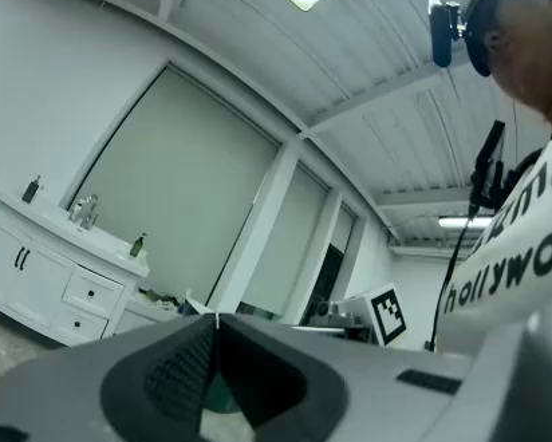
(1) By what amount is the spot at x=194, y=134 deeper than the cabinet at x=47, y=268 (feet)? Leave out the unit. (Use "unknown" if it's out of view.)
Solution: 3.8
